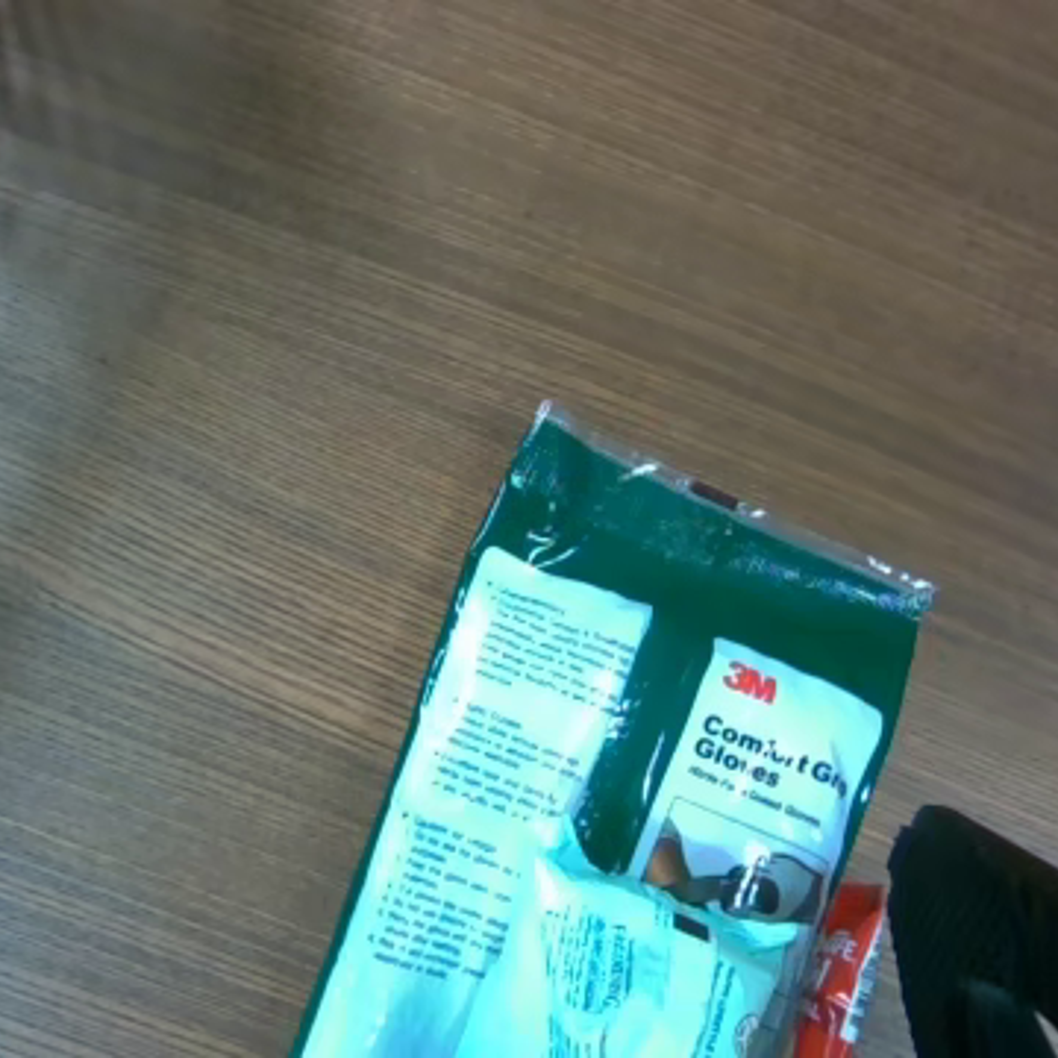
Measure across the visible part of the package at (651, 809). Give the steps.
Real size ≈ 12.7 cm
Edges: (413, 726), (838, 874)
Size in the image = √((838 - 413)² + (874 - 726)²) = 450 px
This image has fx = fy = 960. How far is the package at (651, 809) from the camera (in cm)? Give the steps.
Distance from the camera = focal length × real size / size in the image = 960 × 12.7 / 450 = 27.1 cm
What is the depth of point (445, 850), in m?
0.253
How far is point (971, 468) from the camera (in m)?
0.306
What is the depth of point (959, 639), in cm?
29.5
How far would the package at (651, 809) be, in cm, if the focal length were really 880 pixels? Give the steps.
Distance from the camera = focal length × real size / size in the image = 880 × 12.7 / 450 = 24.8 cm
